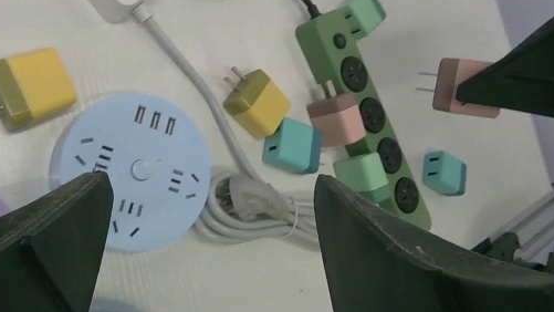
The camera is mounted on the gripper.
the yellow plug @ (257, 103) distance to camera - 36 cm.
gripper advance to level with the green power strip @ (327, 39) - 25 cm.
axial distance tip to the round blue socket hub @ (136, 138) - 10 cm.
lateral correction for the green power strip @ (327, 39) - Right: 10 cm.
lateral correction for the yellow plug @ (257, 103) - Right.
